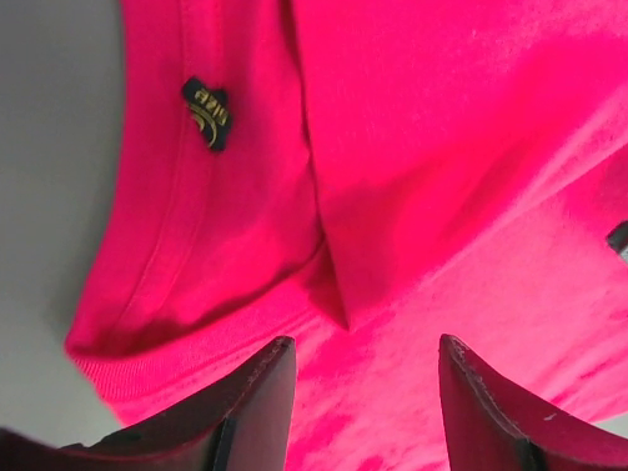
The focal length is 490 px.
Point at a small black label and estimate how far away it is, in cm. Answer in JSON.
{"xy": [206, 111], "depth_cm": 12.1}
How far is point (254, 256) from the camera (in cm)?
16.0
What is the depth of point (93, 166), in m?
0.12
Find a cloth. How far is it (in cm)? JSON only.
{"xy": [480, 134], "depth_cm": 16.9}
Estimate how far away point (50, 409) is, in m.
0.16
